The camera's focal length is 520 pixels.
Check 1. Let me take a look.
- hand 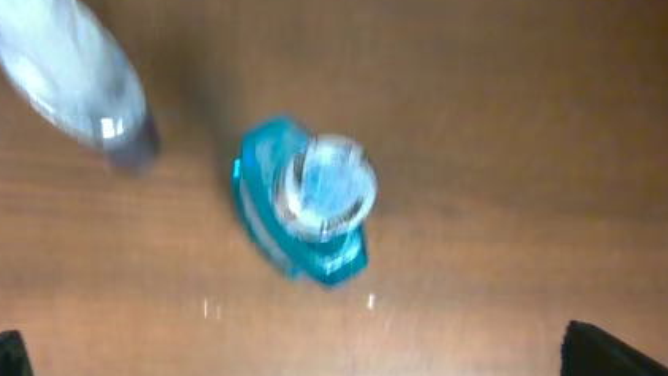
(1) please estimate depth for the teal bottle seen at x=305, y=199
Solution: 16.9 centimetres
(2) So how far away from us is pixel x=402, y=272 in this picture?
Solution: 35.7 centimetres
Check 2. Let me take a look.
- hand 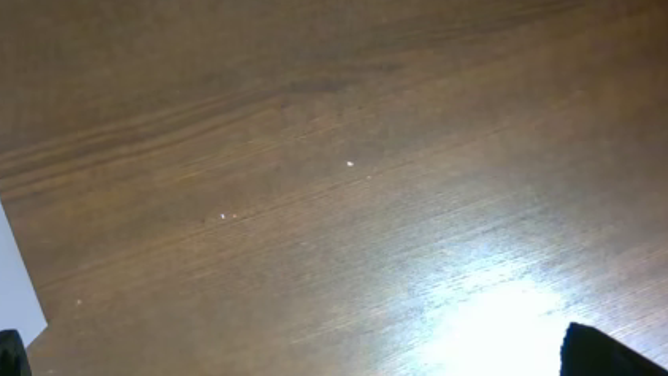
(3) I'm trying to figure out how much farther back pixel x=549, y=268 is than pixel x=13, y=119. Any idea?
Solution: 10.7 centimetres
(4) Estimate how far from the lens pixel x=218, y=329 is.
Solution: 40.1 centimetres
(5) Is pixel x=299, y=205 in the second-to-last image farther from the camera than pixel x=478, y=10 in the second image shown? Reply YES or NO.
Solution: NO
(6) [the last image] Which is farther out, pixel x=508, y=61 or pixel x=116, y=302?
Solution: pixel x=508, y=61
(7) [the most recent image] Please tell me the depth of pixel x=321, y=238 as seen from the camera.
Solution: 41.5 centimetres
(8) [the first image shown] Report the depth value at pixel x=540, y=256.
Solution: 38.5 centimetres
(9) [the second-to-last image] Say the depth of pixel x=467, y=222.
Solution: 37.4 centimetres
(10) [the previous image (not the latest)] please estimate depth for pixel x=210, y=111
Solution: 33.8 centimetres
